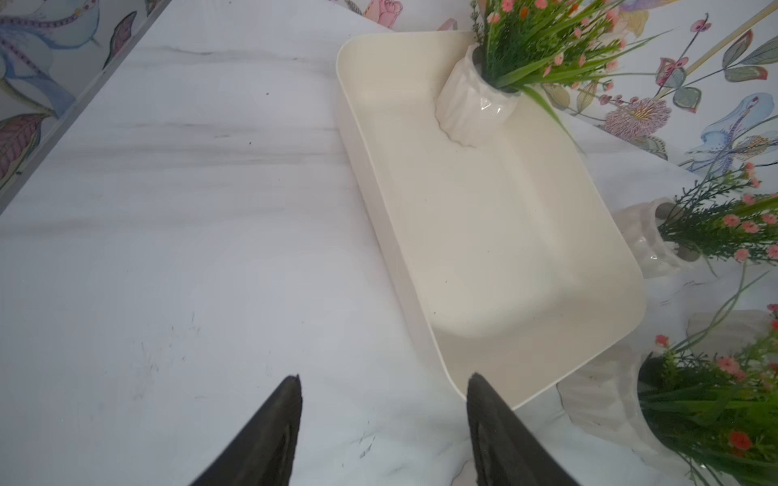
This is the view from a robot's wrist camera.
<question>In this image, is the white ribbed pot @ (x=474, y=107) less than 800mm from the tips of the fingers?</question>
<answer>yep</answer>
